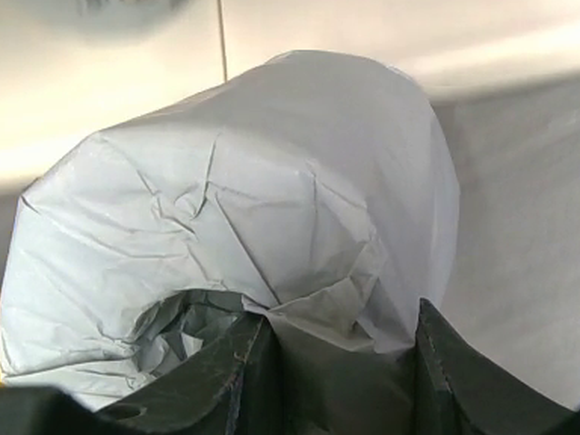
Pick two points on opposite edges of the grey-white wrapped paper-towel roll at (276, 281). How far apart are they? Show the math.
Physical size ≈ 8.1 cm
Edges: (85, 141), (413, 381)
Size in the image = √((413 - 85)² + (381 - 141)²) = 406 px
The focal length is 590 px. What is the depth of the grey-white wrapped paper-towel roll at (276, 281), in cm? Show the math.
Depth = focal length · physical size / size in the image = 590 · 8.1 / 406 = 11.8 cm
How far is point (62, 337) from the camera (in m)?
0.129
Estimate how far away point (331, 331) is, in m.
0.117
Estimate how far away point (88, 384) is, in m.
0.131
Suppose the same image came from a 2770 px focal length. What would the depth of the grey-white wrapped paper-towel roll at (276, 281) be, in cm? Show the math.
Depth = focal length · physical size / size in the image = 2770 · 8.1 / 406 = 55.3 cm
